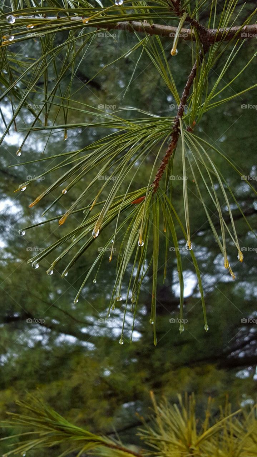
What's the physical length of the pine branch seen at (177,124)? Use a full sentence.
The estimate for the length of the pine branch seen at (177,124) is 0.090 meters.
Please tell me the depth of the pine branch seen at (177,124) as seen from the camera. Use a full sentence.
In this image, the depth of the pine branch seen at (177,124) is roughly 0.311 meters.
